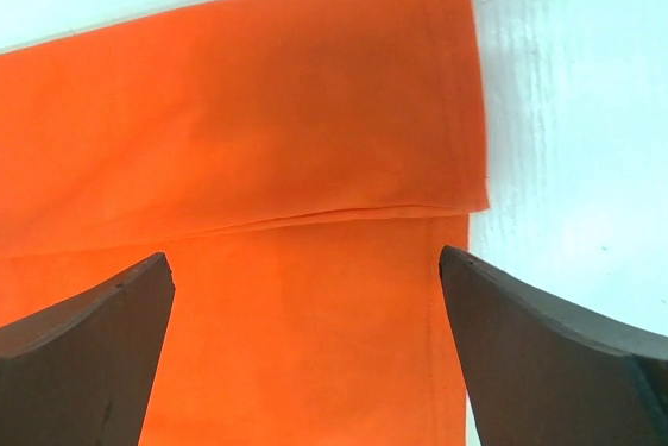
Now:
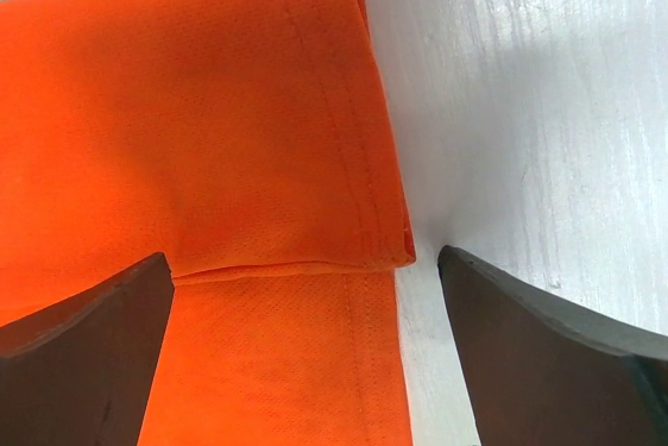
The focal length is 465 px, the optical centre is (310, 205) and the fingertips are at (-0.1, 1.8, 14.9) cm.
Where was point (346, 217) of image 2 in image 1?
[443, 168]
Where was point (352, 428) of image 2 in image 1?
[418, 364]
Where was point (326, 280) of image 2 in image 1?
[415, 223]
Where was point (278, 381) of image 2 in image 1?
[361, 317]
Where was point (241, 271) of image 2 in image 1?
[349, 213]
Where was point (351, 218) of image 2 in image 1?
[447, 169]
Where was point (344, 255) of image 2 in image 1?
[434, 200]
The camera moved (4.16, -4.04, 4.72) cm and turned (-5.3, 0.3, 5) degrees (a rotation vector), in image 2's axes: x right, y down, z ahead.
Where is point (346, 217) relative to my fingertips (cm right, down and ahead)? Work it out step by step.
Same point in image 1: (443, 168)
Lens distortion: small
With the camera's turn undone = (443, 168) rotated by (5.3, -0.3, -5) degrees = (436, 113)
Shift in y = 113 - 217 = -104 px
Pixels from centre = 113 - 205 = -92 px
Depth = (focal length × move down - pixels from centre × move ahead) / shift = (465 × (-4.04) - (-92) × 4.72) / (-104) = (-1878.6 - (-434.24)) / (-104) = -1444.36 / (-104) = 13.9 cm
Right of the camera = (x - centre x) × depth / focal length = (346 - 310) × 13.9 / 465 = 1.1 cm
Down from the camera = (y - centre y) × depth / focal length = (217 - 205) × 13.9 / 465 = 0.4 cm
From the fingertips = (right, down, depth) - fingertips = (1.1, 0.4, 13.9) - (-0.1, 1.8, 14.9) = (1.2, -1.4, -1.0) cm
Would closing now pinch that exact spot? maybe
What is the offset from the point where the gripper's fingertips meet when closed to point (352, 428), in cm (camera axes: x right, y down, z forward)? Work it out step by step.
Same point in image 1: (418, 364)
Lens distortion: small
With the camera's turn undone = (418, 364) rotated by (5.3, -0.3, -5) degrees = (424, 308)
Shift in y = 308 - 428 = -120 px
Pixels from centre = 308 - 205 = 103 px
Depth = (focal length × move down - pixels from centre × move ahead) / shift = (465 × (-4.04) - 103 × 4.72) / (-120) = (-1878.6 - 486.16) / (-120) = -2364.76 / (-120) = 19.7 cm
Right of the camera = (x - centre x) × depth / focal length = (352 - 310) × 19.7 / 465 = 1.8 cm
Down from the camera = (y - centre y) × depth / focal length = (428 - 205) × 19.7 / 465 = 9.4 cm
From the fingertips = (right, down, depth) - fingertips = (1.8, 9.4, 19.7) - (-0.1, 1.8, 14.9) = (1.9, 7.6, 4.8) cm
Would closing now pinch that exact spot? no
